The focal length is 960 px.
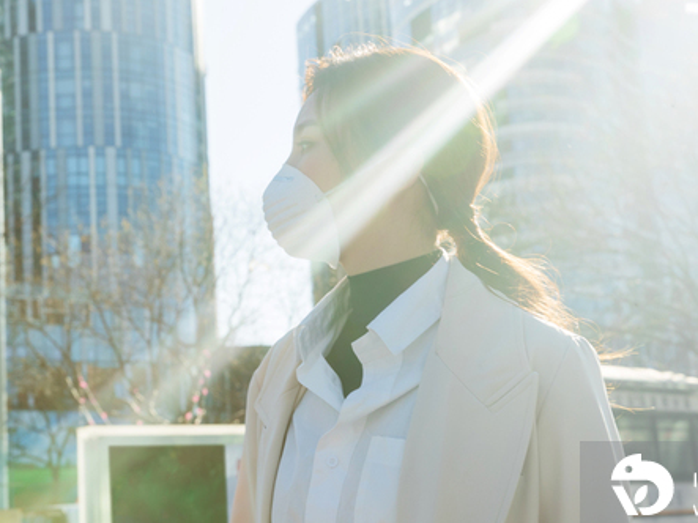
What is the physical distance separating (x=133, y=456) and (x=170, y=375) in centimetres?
1284

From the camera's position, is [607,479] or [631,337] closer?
[607,479]

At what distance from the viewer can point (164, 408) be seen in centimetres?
2492

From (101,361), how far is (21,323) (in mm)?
20441

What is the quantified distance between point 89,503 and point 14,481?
40.9 m

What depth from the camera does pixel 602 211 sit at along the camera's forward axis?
19.4 m

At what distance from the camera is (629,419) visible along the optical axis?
14434 millimetres

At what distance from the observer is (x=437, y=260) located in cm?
206

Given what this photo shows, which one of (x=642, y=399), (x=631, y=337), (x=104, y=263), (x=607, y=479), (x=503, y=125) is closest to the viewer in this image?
(x=607, y=479)

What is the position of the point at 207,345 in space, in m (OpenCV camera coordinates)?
(-3.25, 1.93, 21.97)

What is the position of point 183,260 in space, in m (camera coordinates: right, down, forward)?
(-3.87, -0.02, 22.38)

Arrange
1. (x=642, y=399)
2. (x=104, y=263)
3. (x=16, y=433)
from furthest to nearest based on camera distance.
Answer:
(x=16, y=433), (x=104, y=263), (x=642, y=399)

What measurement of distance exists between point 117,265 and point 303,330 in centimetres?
2211

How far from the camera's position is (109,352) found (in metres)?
49.4

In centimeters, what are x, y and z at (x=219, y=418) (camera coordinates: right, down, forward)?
(-364, 441, 2701)

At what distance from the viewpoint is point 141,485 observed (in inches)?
407

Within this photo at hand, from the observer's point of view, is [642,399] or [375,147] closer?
[375,147]

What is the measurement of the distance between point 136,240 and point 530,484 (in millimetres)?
23095

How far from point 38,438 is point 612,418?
50.3 m

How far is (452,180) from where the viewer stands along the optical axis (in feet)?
6.74

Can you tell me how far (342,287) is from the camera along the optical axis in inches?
89.6

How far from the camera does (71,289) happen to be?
24982 millimetres

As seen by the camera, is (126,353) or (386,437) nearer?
(386,437)
